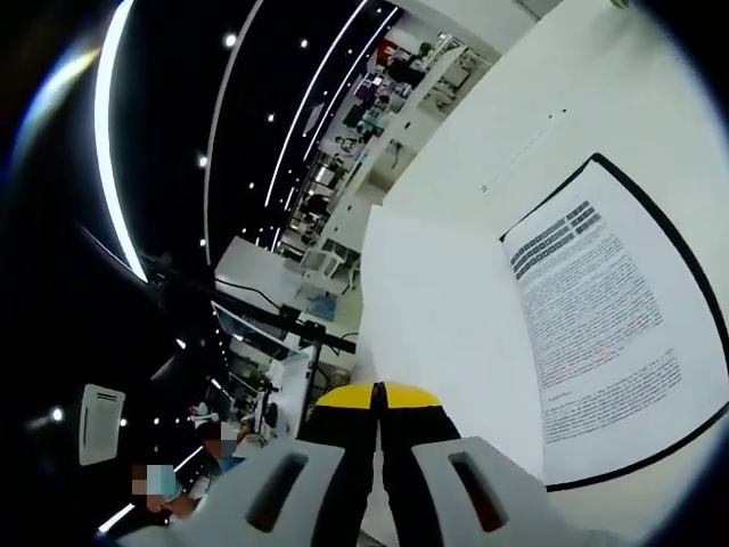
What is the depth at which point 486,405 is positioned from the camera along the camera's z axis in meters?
0.21

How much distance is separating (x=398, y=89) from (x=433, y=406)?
5.02 meters

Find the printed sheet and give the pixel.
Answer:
(604, 309)

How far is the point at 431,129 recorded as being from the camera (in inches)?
72.58

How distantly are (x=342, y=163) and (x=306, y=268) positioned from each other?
349.7 centimetres

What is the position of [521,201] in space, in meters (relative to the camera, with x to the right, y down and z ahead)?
(0.216, -0.115, 0.294)

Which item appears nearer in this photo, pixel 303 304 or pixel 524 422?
pixel 524 422

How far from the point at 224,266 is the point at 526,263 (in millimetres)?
5047

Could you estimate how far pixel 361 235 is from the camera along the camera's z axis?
2808 millimetres

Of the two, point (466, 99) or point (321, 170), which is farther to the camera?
point (321, 170)

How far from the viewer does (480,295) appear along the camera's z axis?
0.30 m

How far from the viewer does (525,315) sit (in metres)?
0.22

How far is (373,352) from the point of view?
538mm

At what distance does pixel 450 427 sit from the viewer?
0.221ft

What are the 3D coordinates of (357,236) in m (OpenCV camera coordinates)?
(-0.205, -0.512, 2.831)

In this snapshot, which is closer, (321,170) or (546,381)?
(546,381)

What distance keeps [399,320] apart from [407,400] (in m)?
0.41

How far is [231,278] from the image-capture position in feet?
13.64
